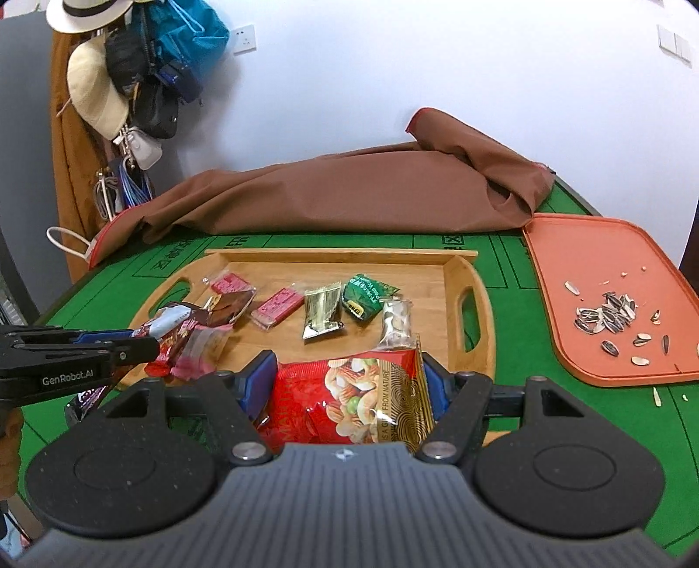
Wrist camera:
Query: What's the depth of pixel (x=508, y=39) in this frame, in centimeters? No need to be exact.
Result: 66 centimeters
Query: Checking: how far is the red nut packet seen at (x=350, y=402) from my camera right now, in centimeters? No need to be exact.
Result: 11 centimeters
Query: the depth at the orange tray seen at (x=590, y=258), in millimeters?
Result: 370 millimeters
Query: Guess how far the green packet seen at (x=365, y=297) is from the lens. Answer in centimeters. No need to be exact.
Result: 32 centimeters
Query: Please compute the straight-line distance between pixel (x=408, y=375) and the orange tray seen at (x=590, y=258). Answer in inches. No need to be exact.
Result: 16 inches
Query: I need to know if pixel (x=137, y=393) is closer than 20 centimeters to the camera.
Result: Yep
